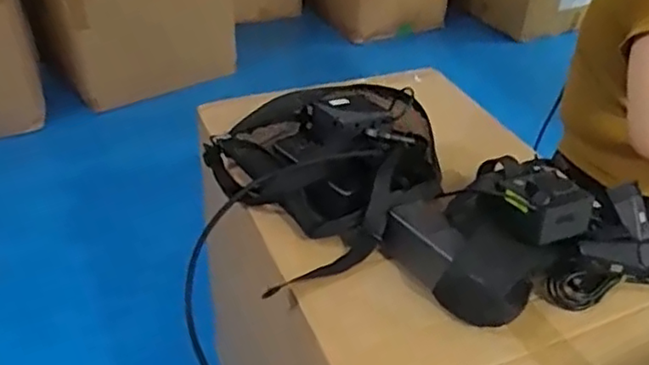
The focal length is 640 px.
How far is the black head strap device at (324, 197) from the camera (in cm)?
75.9
